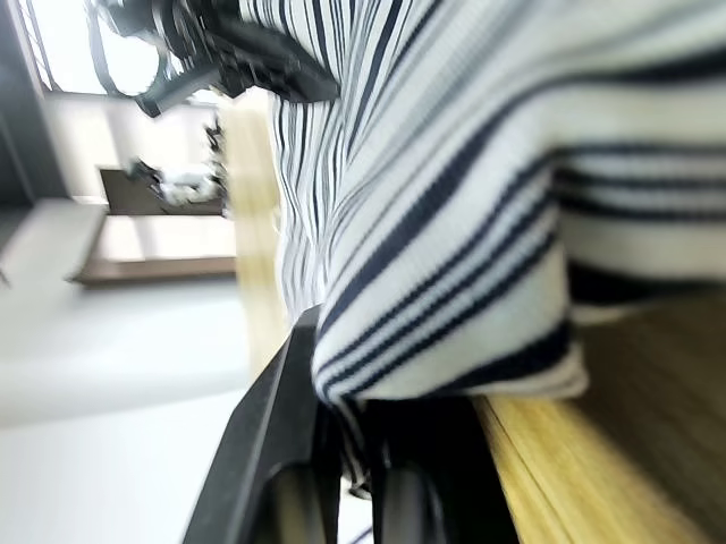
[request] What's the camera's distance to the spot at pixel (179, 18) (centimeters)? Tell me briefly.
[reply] Looks like 16.3 centimeters.
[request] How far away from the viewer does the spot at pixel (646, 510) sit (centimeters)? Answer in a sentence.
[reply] I'd say 5.6 centimeters.
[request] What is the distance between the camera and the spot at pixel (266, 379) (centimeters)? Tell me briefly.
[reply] Roughly 6.6 centimeters.
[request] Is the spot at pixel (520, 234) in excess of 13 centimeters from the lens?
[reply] nope
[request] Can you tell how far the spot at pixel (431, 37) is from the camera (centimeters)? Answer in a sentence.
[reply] I'd say 7.9 centimeters.
